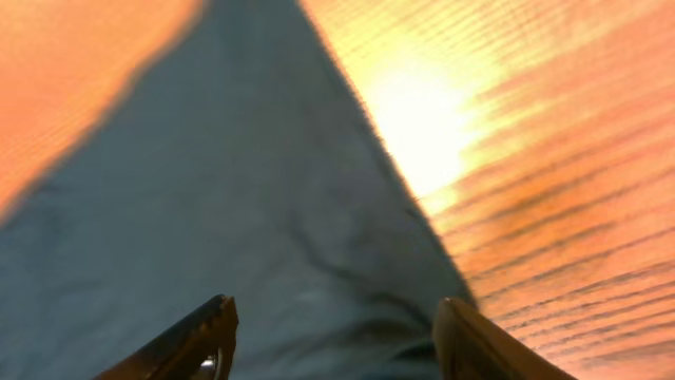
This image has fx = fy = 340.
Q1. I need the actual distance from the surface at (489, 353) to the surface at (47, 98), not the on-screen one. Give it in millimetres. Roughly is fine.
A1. The surface at (489, 353) and the surface at (47, 98) are 324 mm apart.

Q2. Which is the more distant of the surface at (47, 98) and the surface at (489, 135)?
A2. In terms of distance to the camera, between the surface at (47, 98) and the surface at (489, 135) the larger belongs to the surface at (47, 98).

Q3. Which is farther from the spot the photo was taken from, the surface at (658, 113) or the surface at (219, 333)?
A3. Of the surface at (658, 113) and the surface at (219, 333), the one sitting further away is the surface at (658, 113).

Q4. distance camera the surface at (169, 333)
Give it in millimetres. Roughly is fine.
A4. The distance from the camera to the surface at (169, 333) is 69 mm.

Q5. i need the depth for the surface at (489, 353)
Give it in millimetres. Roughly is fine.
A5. In this image, the depth of the surface at (489, 353) is roughly 65 mm.

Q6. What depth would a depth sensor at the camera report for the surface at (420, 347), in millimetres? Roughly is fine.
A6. The range from the camera to the surface at (420, 347) is 162 mm.

